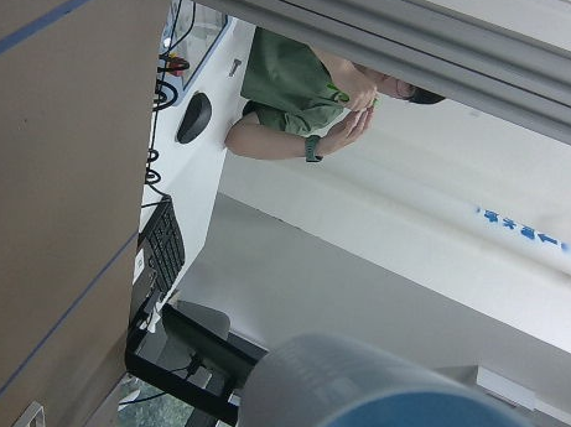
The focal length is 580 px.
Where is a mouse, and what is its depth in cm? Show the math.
Position in the image: (198, 110)
Endpoints: (186, 142), (205, 95)
Apparent span = √((205 − 186)² + (142 − 95)²) = 51 px
Actual span ≈ 10.1 cm
Distance from the camera = focal length × actual span / apparent span = 580 × 10.1 / 51 = 114.9 cm
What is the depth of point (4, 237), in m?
0.486
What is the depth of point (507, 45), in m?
0.436
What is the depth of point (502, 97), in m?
0.462
